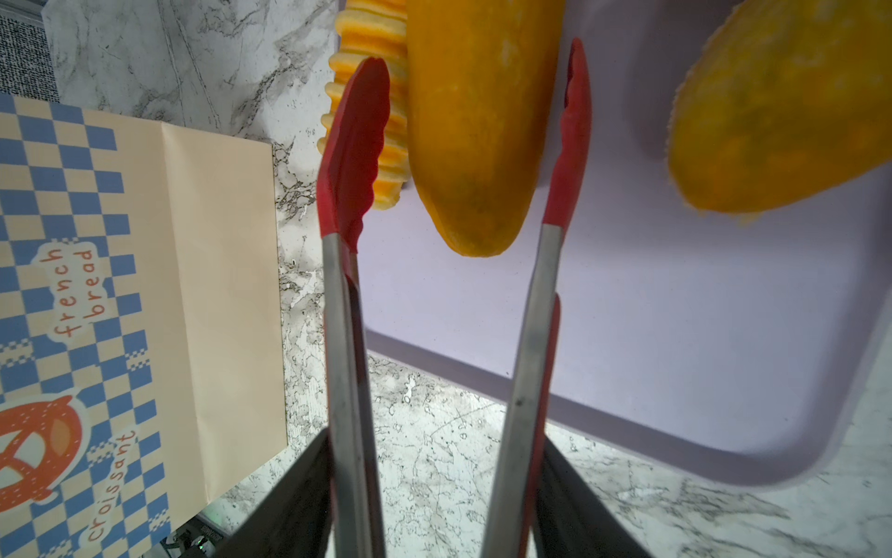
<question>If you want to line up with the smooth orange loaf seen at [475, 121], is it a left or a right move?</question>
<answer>Right</answer>
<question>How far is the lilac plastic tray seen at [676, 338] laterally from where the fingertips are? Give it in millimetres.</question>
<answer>116 mm right</answer>
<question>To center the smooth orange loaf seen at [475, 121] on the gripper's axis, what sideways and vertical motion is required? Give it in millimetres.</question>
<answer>15 mm right and 82 mm up</answer>
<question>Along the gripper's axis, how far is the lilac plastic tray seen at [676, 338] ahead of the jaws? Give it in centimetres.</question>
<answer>Roughly 5.9 cm</answer>
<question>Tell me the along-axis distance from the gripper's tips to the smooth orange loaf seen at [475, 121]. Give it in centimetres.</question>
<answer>Roughly 6.9 cm</answer>
